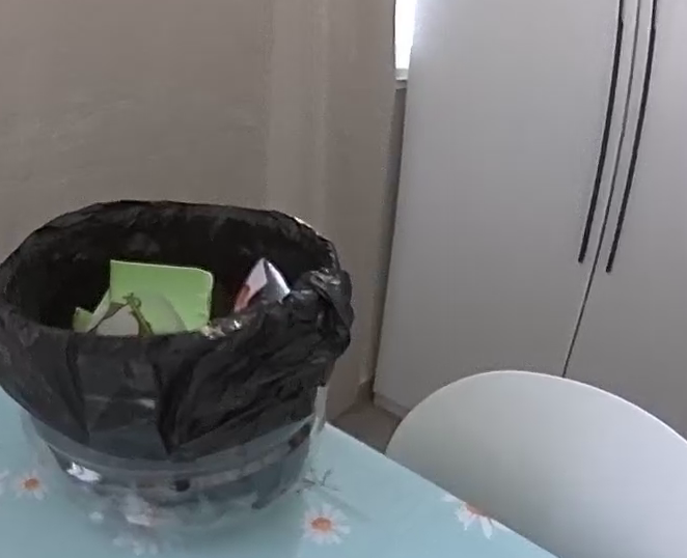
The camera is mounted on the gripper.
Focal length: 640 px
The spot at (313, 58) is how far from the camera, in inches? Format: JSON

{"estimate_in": 45.2}

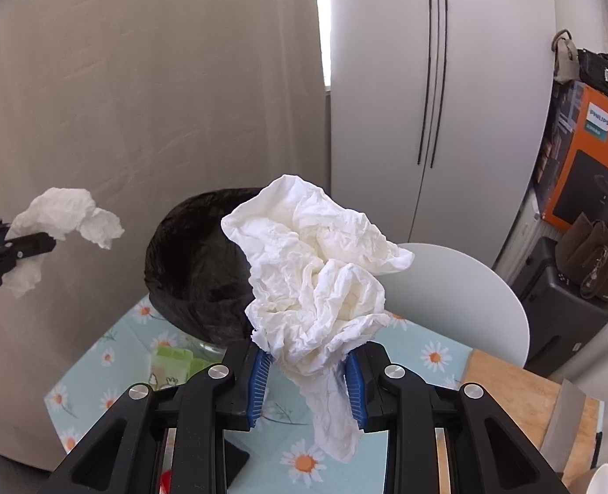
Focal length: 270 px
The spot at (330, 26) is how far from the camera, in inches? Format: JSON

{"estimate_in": 36.0}

